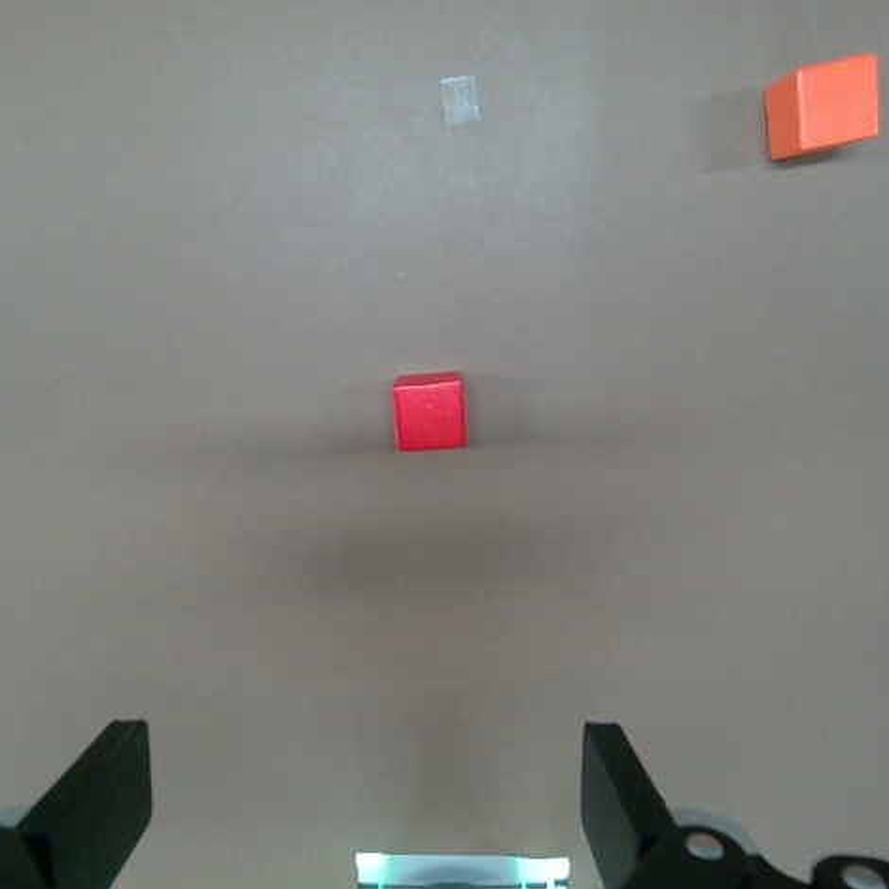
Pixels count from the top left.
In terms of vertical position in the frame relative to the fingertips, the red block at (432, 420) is further up.
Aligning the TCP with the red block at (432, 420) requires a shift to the right.
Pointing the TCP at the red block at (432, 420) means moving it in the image up.
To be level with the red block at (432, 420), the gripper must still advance 14.3 inches.
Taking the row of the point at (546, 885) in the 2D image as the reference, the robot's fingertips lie above it.
